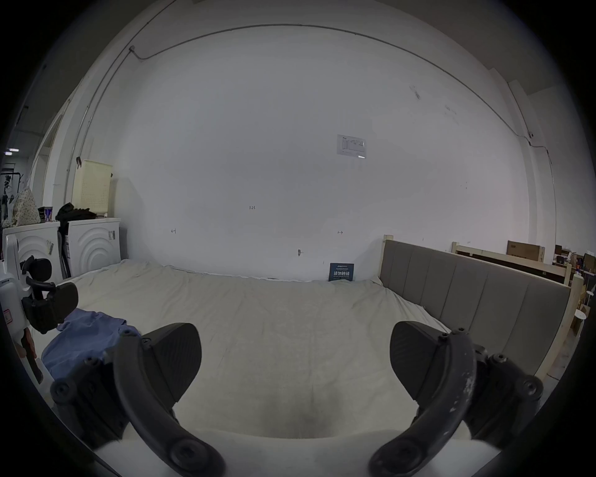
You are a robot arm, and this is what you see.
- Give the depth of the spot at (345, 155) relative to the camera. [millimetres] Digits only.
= 1146
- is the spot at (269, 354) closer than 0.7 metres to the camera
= Yes
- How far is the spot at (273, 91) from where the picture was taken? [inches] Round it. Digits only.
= 42
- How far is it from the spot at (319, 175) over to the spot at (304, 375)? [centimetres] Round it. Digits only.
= 112
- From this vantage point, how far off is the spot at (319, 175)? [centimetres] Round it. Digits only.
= 115
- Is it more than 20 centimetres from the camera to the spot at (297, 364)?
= Yes
